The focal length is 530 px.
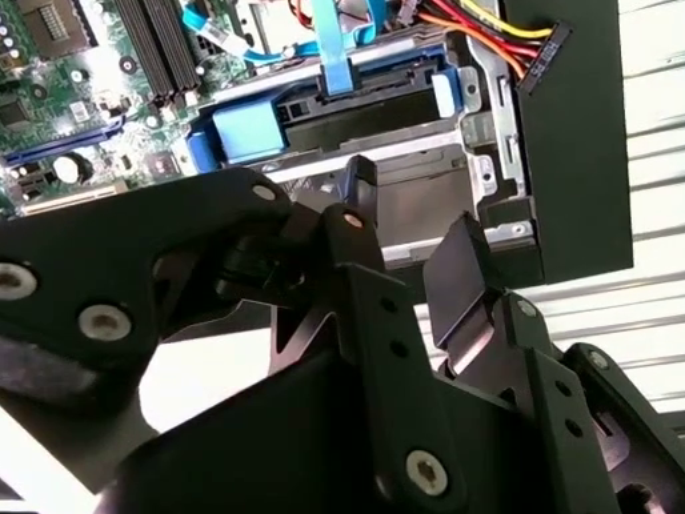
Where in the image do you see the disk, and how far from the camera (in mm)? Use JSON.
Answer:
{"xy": [335, 119], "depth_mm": 216}

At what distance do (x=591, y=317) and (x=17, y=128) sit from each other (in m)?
0.462

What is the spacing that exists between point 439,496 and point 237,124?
186mm

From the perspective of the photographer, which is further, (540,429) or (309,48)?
(309,48)

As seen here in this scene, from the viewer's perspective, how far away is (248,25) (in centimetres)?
34.4

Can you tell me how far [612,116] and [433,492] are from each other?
161 mm

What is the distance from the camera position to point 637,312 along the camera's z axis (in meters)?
0.404

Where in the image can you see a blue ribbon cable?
[329, 7]

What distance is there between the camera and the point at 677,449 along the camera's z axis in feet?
0.311

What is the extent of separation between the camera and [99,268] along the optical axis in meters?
0.075

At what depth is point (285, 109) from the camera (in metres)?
0.219

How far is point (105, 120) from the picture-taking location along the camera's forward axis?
0.383 m

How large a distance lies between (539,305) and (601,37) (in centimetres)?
28.2

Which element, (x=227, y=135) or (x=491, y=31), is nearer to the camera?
(x=491, y=31)

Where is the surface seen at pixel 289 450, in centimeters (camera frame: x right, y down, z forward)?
(-0.7, 2.5, 6.8)

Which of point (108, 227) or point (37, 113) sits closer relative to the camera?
point (108, 227)

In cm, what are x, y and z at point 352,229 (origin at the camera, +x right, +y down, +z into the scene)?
(0.2, -0.6, 11.4)

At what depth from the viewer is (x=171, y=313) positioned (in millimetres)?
94

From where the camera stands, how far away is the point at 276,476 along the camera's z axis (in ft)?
0.212
